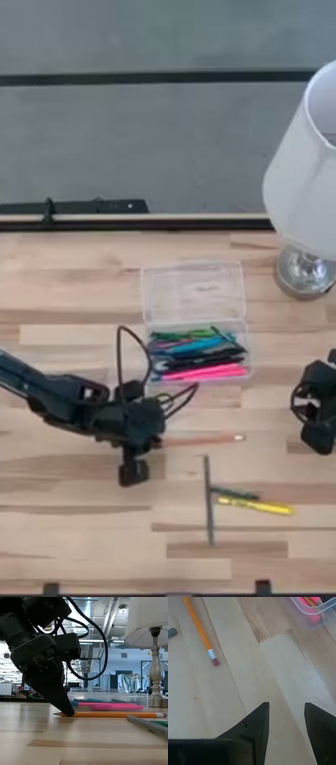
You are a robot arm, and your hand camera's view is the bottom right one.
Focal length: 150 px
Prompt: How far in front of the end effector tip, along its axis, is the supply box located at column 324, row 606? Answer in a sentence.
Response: Along the tool axis, the supply box located at column 324, row 606 sits beyond the tool tip by 9.4 centimetres.

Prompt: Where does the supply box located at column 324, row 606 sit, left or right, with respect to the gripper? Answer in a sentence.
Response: With the gripper as reference, the supply box located at column 324, row 606 sits to the right.

